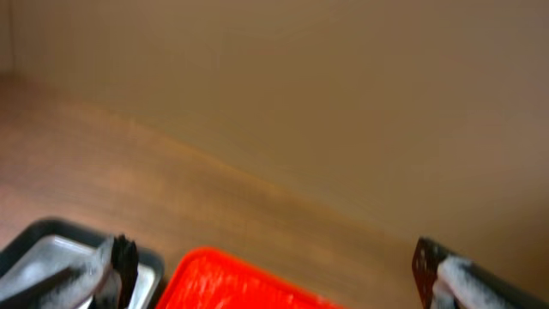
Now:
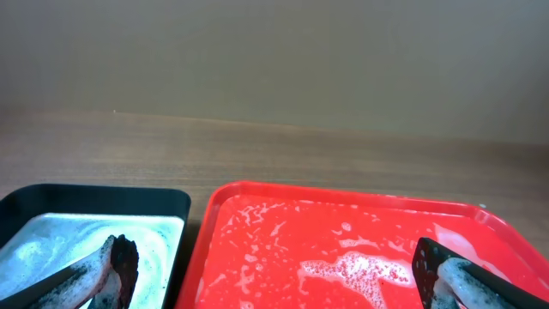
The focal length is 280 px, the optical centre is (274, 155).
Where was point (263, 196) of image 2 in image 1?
[223, 267]
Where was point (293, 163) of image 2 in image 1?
[261, 234]
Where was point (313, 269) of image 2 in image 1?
out of view
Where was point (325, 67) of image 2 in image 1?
[321, 155]
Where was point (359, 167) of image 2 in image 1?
[312, 254]
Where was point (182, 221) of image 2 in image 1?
[155, 277]
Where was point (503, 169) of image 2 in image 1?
hidden
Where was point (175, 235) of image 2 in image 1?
[145, 290]
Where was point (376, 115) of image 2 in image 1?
[349, 202]
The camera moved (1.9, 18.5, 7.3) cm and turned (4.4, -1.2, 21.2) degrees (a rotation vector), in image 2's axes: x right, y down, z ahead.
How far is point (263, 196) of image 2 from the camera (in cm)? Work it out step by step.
In image 1: (223, 267)
Lens distortion: small
Without the rotation = (223, 267) rotated by (-4.4, 1.2, -21.2) degrees = (277, 302)
Parallax in y = 302 - 196 = 106 px
Pixels from centre = 302 - 155 = 147 px
Depth = (focal length · move down - pixels from centre · move ahead) / parallax = (280 · 18.5 - 147 · 7.3) / 106 = (5180 - 1073.1) / 106 = 4106.9 / 106 = 38.7 cm
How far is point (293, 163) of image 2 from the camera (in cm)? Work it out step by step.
In image 1: (261, 234)
Lens distortion: small
Without the rotation = (261, 234) rotated by (-4.4, 1.2, -21.2) degrees = (301, 256)
Parallax in y = 256 - 163 = 93 px
Pixels from centre = 256 - 155 = 101 px
Depth = (focal length · move down - pixels from centre · move ahead) / parallax = (280 · 18.5 - 101 · 7.3) / 93 = (5180 - 737.3) / 93 = 4442.7 / 93 = 47.8 cm
